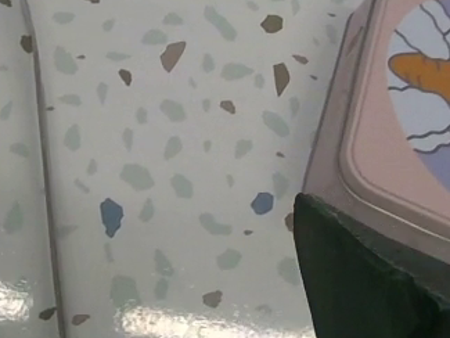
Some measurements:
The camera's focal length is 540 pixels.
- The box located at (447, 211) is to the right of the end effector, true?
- yes
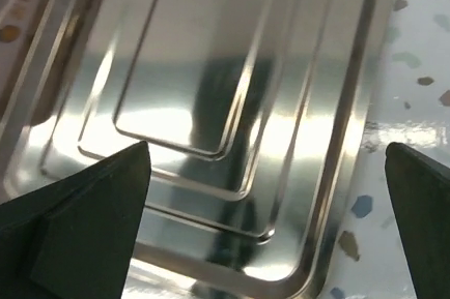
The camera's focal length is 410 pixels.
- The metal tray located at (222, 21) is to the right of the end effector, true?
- no
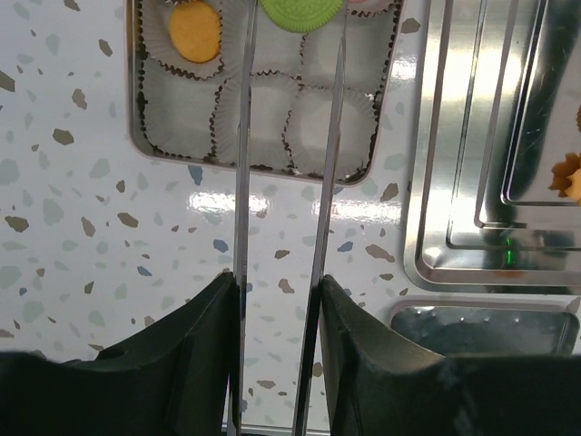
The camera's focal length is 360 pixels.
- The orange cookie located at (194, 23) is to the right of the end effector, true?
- no
